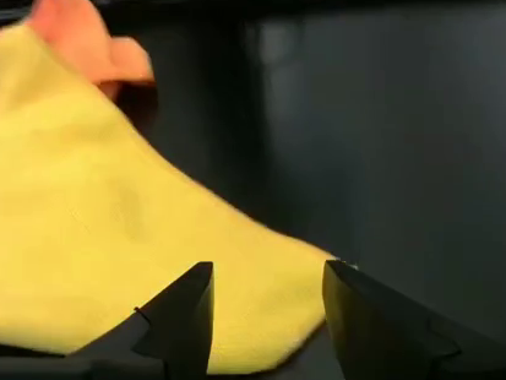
how far do I still have to push forward to be even with the yellow cloth located at (x=22, y=221)
Report lengths in centimetres.
9.0

In this wrist-cam shot, is the yellow cloth located at (x=22, y=221) on the left or the right side of the fingers?
left

